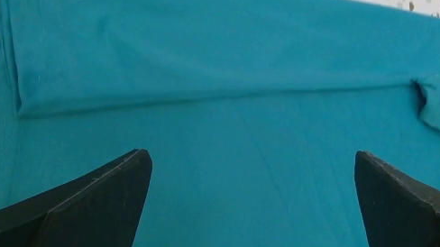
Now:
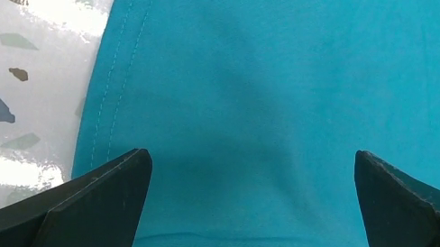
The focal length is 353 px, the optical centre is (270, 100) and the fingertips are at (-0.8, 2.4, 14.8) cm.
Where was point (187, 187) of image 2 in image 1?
out of view
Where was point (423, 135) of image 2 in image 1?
[290, 237]
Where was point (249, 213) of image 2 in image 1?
out of view
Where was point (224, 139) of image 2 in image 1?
out of view
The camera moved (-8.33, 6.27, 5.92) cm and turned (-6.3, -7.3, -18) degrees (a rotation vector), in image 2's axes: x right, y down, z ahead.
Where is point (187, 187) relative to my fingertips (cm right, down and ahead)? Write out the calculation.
In image 1: out of view, so can't triangulate
Depth by eye ≈ 18.4 cm
Right of the camera = (x - centre x) · depth / focal length = (187 - 270) · 18.4 / 353 = -4.3 cm
Down from the camera = (y - centre y) · depth / focal length = (187 - 100) · 18.4 / 353 = 4.5 cm
Offset = (right, down, depth) - fingertips = (-4.3, 4.5, 18.4) - (-0.8, 2.4, 14.8) = (-3.5, 2.1, 3.6) cm
Between the fingers? no
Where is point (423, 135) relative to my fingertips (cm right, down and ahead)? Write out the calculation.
In image 1: (290, 237)
Lens distortion: small
With the camera's turn undone = (290, 237) rotated by (6.3, 7.3, 18) degrees = (297, 202)
Disparity in x = 297 - 423 = -126 px
Pixels from centre = 297 - 270 = 27 px
Depth = (focal length · move right - pixels from centre · move ahead) / disparity = (353 · (-8.33) - 27 · 5.92) / (-126) = (-2940.49 - 159.84) / (-126) = -3100.33 / (-126) = 24.6 cm
Right of the camera = (x - centre x) · depth / focal length = (423 - 270) · 24.6 / 353 = 10.7 cm
Down from the camera = (y - centre y) · depth / focal length = (135 - 100) · 24.6 / 353 = 2.4 cm
Offset = (right, down, depth) - fingertips = (10.7, 2.4, 24.6) - (-0.8, 2.4, 14.8) = (11.5, 0.0, 9.8) cm
Between the fingers? no
